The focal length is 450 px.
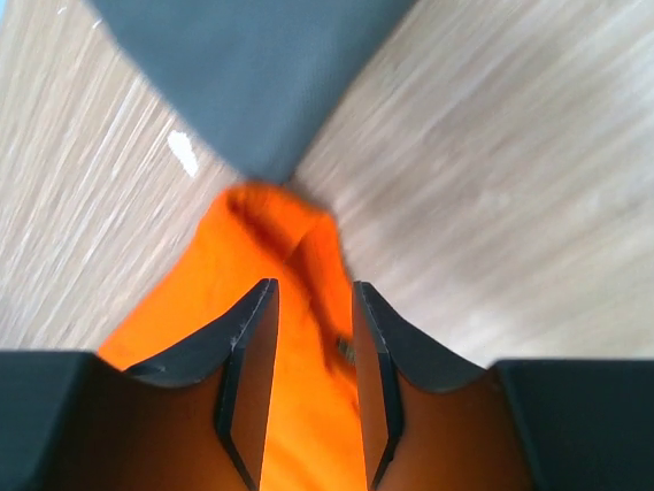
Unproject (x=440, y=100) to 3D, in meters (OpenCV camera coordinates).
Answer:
(0.047, -0.059, 0.183)

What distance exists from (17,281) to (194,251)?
0.266 m

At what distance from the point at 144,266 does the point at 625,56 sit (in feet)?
0.949

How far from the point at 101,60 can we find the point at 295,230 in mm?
181

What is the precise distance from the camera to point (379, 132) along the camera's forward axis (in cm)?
20.0

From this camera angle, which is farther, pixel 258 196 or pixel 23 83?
pixel 23 83

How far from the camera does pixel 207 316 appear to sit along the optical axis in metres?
0.272

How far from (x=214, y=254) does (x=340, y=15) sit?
0.131 meters

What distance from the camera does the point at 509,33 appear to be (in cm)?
16.5

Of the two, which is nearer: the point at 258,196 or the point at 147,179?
the point at 258,196

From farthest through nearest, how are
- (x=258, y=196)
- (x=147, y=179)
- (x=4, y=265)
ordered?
(x=4, y=265)
(x=147, y=179)
(x=258, y=196)

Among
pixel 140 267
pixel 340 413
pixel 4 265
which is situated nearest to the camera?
pixel 340 413

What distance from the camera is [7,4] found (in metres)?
0.313

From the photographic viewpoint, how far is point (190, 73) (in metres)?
0.211

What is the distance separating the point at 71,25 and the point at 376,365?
314 mm

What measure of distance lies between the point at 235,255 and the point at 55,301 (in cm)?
25.4

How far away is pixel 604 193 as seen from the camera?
0.164 metres

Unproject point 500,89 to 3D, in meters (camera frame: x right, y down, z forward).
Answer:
(0.067, -0.060, 0.171)

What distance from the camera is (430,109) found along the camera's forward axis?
186mm

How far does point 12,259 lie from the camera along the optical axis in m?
0.407

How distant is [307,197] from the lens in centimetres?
22.8

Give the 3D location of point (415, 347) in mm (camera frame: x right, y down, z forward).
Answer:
(17, 20, 89)

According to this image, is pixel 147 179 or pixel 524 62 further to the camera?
pixel 147 179
